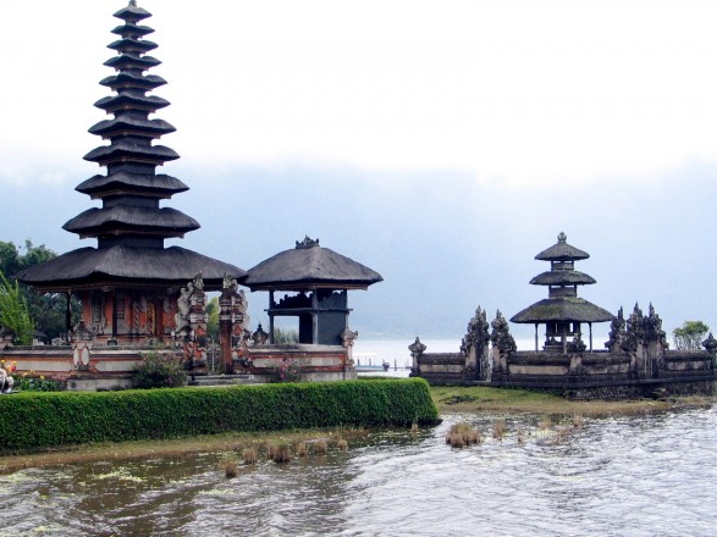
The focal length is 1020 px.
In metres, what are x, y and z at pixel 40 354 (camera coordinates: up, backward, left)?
(-2.93, -34.62, 10.79)

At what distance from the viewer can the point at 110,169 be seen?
45989 millimetres

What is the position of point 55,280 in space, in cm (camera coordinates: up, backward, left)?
(-47, -4162, 1237)

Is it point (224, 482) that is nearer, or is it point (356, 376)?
point (224, 482)

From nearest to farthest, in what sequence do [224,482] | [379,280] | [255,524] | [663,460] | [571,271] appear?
[255,524] → [224,482] → [663,460] → [379,280] → [571,271]

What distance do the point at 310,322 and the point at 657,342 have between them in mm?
19057

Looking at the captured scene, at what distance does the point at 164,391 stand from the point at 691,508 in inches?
632

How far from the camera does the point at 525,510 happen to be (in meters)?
24.6

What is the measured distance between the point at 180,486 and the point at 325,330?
2123 centimetres

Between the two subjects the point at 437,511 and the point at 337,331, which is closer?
the point at 437,511

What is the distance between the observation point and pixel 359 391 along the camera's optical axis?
37195mm

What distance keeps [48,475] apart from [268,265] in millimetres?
23437

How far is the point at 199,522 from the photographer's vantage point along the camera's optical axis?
22.2 m

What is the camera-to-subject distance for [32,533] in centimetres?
2088

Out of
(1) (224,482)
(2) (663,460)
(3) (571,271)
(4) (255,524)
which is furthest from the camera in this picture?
(3) (571,271)

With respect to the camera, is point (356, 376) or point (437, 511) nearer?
point (437, 511)

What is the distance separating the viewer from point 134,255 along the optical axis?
138 feet

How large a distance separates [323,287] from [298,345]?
7883mm

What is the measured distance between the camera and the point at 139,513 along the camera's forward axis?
2290 centimetres

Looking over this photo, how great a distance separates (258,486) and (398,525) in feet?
15.7

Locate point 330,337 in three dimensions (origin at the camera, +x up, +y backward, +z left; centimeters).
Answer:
(-317, -4698, 129)

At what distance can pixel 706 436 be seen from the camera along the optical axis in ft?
128

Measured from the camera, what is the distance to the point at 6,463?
27687mm
